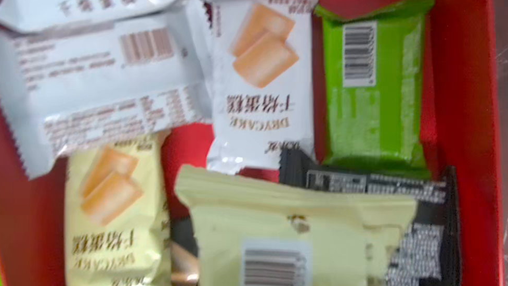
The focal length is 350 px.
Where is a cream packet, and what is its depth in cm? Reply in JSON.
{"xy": [117, 227], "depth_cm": 15.6}
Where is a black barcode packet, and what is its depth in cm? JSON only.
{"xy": [426, 272], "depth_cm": 15.4}
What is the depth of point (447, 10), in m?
0.14
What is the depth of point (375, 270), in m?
0.07
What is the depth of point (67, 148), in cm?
15.0
